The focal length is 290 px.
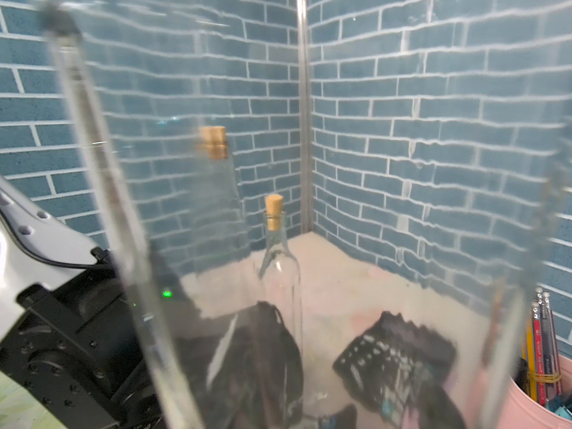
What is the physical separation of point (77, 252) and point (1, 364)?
0.219 feet

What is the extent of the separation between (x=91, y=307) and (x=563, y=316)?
0.66 metres

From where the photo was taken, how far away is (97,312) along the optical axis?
7.47 inches

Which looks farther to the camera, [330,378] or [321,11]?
[321,11]

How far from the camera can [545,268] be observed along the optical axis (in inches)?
18.21

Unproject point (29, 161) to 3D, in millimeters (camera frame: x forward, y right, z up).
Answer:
(596, -451, 87)

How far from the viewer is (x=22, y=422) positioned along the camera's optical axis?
1.434ft

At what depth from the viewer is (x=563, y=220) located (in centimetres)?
43.1

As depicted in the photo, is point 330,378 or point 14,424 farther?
point 14,424

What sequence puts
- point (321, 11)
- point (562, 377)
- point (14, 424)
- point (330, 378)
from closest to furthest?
point (330, 378) → point (562, 377) → point (14, 424) → point (321, 11)

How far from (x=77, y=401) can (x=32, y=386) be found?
2.7cm

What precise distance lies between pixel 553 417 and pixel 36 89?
85.8 centimetres

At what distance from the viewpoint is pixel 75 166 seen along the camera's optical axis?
2.072ft

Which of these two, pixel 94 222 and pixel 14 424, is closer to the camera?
pixel 14 424

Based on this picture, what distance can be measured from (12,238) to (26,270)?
0.74 inches

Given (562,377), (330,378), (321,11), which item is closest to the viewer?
(330,378)

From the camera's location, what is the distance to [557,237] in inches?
17.35

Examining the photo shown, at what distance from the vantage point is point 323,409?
23.8cm

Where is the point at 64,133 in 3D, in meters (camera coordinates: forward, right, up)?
(0.613, -0.404, 0.139)

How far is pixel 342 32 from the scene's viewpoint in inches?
23.79

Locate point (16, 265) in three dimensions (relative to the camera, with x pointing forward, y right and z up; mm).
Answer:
(185, -148, -27)

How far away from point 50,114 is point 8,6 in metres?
0.15

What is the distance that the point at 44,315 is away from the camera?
17.9cm
